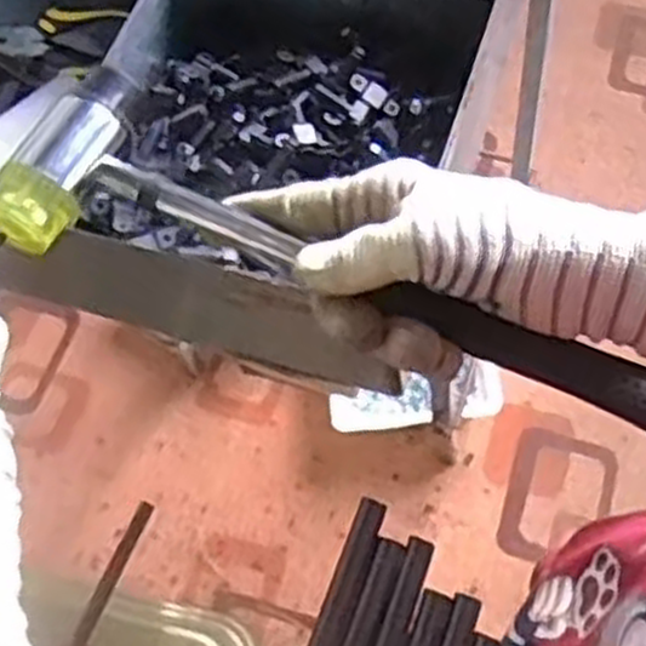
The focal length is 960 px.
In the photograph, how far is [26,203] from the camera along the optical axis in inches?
14.87

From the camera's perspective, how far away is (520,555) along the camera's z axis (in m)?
1.33

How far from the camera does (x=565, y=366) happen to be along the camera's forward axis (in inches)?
13.88

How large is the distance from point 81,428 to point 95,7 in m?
0.89

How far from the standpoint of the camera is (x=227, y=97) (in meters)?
0.57

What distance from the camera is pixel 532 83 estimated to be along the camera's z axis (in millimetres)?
1235

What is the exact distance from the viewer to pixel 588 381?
351 millimetres

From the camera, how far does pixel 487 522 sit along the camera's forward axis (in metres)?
1.34

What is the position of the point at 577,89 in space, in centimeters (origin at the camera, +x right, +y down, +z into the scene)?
(44.6, -41.0, 162.2)

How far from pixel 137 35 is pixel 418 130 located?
0.18 metres

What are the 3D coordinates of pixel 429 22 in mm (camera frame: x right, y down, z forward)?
(66, -185, 573)

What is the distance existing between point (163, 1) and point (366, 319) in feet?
1.03

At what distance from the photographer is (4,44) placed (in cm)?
67.9

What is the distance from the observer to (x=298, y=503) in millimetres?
1374

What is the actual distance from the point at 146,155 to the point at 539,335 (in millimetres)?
299

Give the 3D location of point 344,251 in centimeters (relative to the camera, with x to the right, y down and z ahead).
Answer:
(0.8, -2.6, 34.2)
